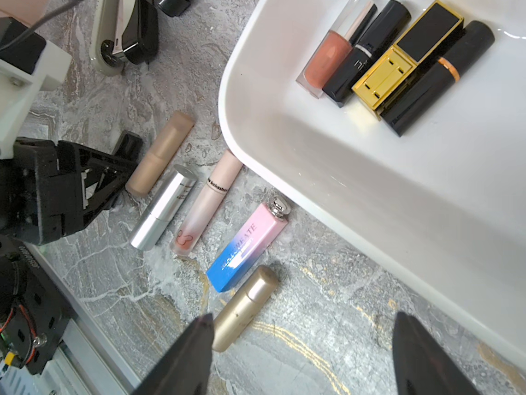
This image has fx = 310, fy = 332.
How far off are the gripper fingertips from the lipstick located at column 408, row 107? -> around 14.5 cm
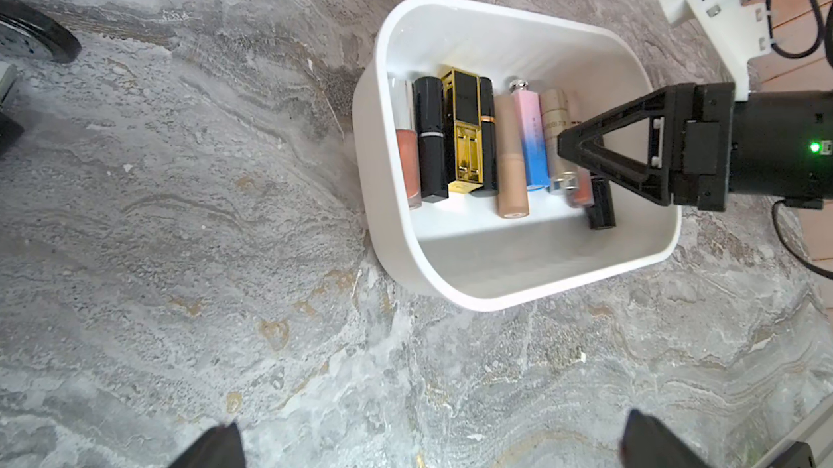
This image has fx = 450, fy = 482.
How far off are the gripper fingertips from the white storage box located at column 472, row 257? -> around 20.5 cm
